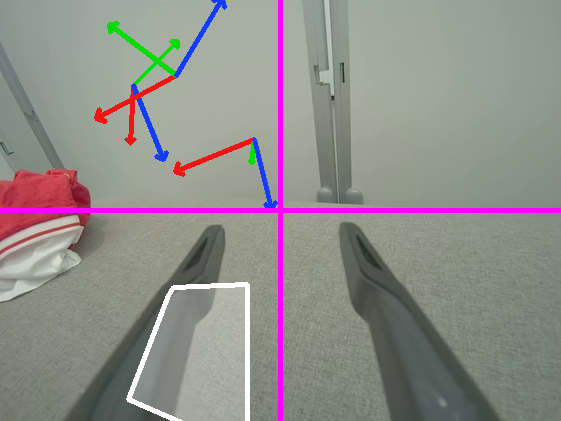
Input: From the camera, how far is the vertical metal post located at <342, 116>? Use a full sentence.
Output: The z-distance from the camera to the vertical metal post located at <342, 116> is 59.3 centimeters.
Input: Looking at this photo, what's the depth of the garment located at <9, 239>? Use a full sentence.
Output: The z-distance from the camera to the garment located at <9, 239> is 29.1 centimeters.
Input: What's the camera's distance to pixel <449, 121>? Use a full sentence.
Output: Pixel <449, 121> has a depth from the camera of 52.6 centimeters.
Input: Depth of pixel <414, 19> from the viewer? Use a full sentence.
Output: From where the picture was taken, pixel <414, 19> is about 47.0 centimeters away.
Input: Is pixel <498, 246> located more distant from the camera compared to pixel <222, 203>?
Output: no
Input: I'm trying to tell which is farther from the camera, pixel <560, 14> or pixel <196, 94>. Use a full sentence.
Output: Measured from the camera, the farther of pixel <560, 14> and pixel <196, 94> is pixel <196, 94>.
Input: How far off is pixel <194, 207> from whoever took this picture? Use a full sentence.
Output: Relative to the camera, pixel <194, 207> sits at a depth of 41.8 centimeters.
